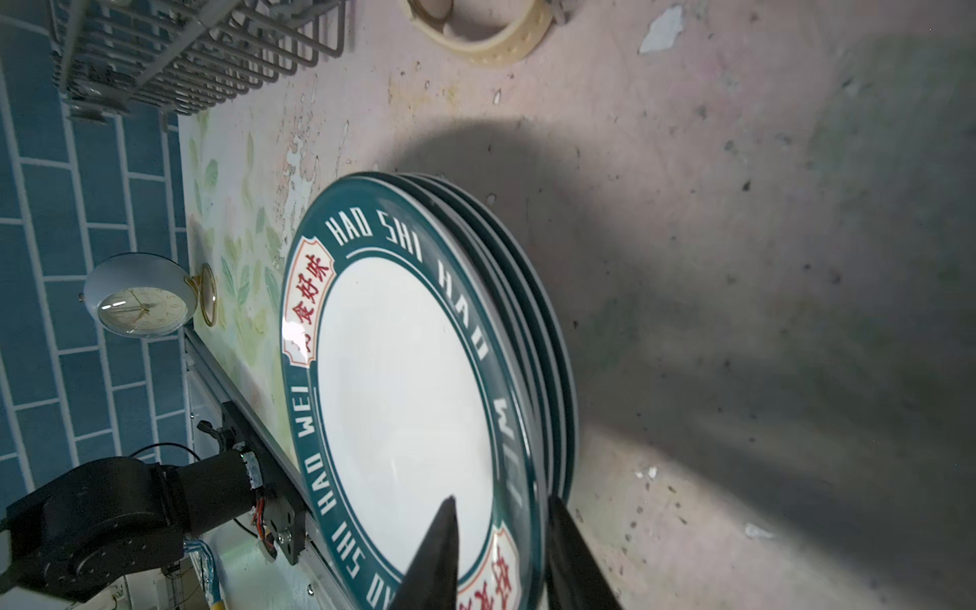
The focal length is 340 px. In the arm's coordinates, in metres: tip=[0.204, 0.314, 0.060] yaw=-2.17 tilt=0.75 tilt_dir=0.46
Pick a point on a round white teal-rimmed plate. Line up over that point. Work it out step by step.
Round white teal-rimmed plate: pixel (408, 403)
Where the gripper would land: (494, 511)
Error right in the picture ≈ -0.072 m
Error up in the picture ≈ 0.004 m
Picture right, in the arm's axes = (cos(yaw), sin(yaw)) = (cos(-2.17), sin(-2.17)) = (-0.564, -0.826)
Picture up, in the arm's axes = (-sin(yaw), cos(yaw)) = (0.826, -0.564)
Move = error right × picture right + error up × picture up = -0.072 × (-0.564, -0.826) + 0.004 × (0.826, -0.564) = (0.044, 0.057) m
New position = tip + move = (0.204, 0.314) + (0.044, 0.057) = (0.248, 0.371) m
Distance to move = √(0.044² + 0.057²) = 0.072 m
Lined up before moving (within 0.02 m)? 0.072 ≥ 0.02, so no
